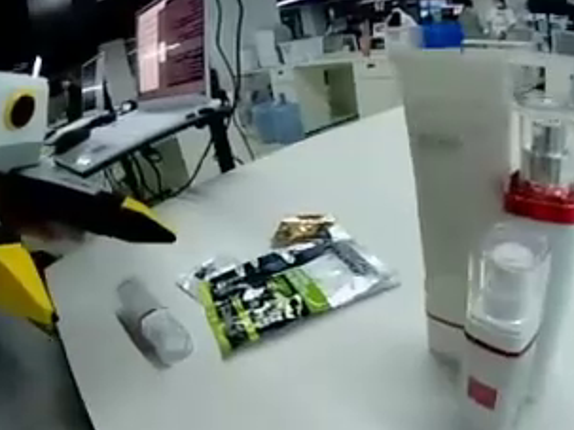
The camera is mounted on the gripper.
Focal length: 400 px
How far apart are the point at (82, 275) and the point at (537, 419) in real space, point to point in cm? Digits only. 52.9
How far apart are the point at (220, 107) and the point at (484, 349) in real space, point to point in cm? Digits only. 61.7
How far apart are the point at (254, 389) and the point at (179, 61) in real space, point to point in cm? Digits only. 62.1
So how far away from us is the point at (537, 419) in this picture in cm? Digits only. 16.7
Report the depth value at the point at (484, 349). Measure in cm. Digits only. 13.5
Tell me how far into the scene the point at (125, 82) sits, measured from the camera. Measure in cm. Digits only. 402.5
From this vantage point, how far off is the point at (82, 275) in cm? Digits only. 48.7
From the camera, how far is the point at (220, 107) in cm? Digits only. 66.9
